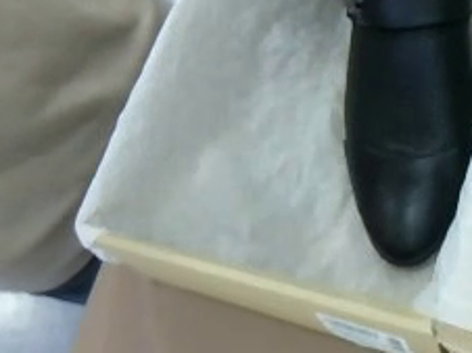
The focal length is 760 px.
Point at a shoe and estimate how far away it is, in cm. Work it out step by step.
Pixel: (410, 130)
Endpoints: (349, 62), (470, 62)
Size in the image = 470 - 349 = 121 px
Actual size ~ 7.6 cm
Distance = focal length * actual size / size in the image = 760 * 7.6 / 121 = 47.7 cm
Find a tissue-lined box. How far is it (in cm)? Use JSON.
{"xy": [170, 186], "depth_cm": 48.1}
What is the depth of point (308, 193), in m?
0.519
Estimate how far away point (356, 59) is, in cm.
46.7
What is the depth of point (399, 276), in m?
0.482
